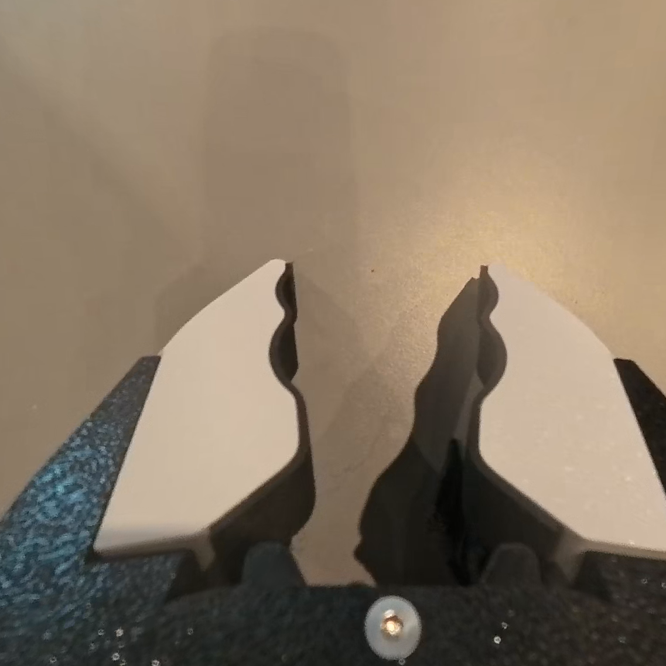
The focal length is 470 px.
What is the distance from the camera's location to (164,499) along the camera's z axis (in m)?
0.071

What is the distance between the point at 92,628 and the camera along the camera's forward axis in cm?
5.9

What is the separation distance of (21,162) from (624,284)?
0.652 ft

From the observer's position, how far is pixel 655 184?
147 millimetres

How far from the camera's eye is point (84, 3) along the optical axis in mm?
175

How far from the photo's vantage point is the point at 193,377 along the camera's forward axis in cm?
9.1

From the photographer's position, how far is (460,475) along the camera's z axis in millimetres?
133

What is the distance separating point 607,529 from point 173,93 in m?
0.176

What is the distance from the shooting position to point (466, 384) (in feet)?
0.454

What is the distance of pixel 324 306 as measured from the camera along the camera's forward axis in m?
0.146

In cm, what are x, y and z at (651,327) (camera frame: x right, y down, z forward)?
(10.1, -0.2, 13.7)

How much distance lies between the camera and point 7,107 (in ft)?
0.548

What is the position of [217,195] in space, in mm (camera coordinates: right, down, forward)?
(-36, -45, 156)

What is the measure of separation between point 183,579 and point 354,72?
16.1 cm

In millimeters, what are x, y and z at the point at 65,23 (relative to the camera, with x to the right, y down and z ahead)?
(-94, -111, 173)

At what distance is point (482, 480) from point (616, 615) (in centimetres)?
2.4
